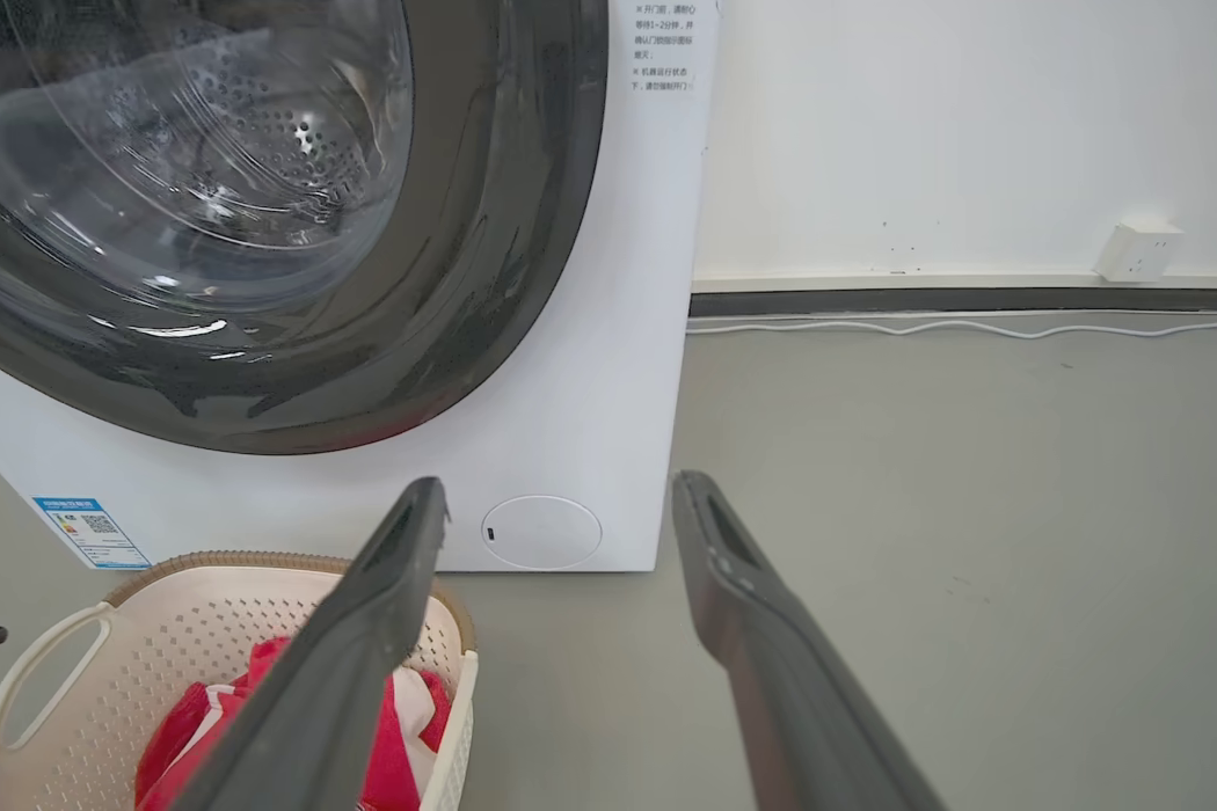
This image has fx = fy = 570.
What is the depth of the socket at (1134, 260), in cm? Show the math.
True size ≈ 10.4 cm
Opposite edges: (1124, 282), (1154, 222)
Size in pixels = sqrt((1154 - 1124)^2 + (282 - 222)^2) = 67 px
Depth = focal length * true size / size in pixels = 570 * 10.4 / 67 = 88.5 cm
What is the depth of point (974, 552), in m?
0.65
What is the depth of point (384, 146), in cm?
35.4
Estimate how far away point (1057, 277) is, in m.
1.01
